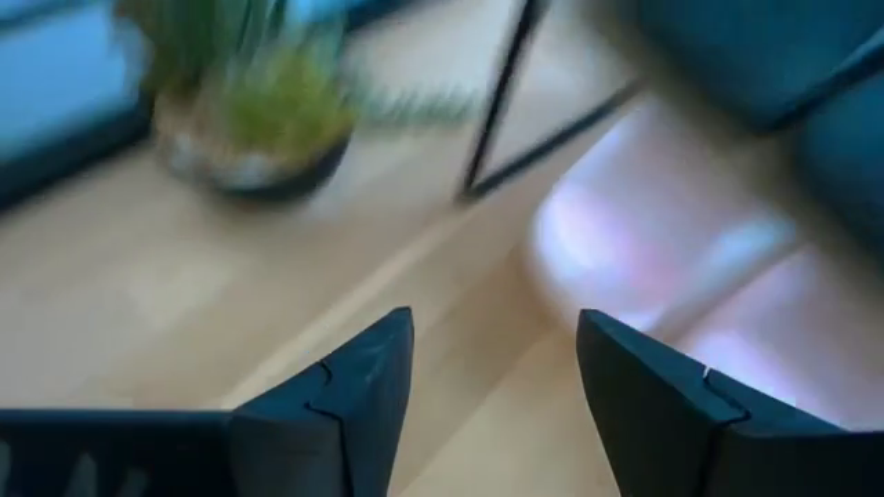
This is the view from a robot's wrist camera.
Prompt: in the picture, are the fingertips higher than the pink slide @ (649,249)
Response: No.

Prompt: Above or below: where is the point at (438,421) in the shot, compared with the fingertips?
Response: Below.

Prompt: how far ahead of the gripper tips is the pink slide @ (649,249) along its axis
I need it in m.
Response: 0.130 meters.

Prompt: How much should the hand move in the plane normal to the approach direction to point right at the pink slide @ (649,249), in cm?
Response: 9.9 centimeters right and 2.5 centimeters down.

